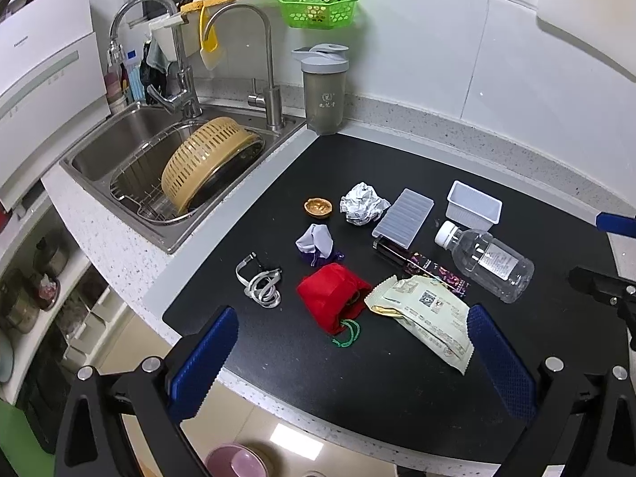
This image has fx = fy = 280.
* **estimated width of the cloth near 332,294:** 2.3in
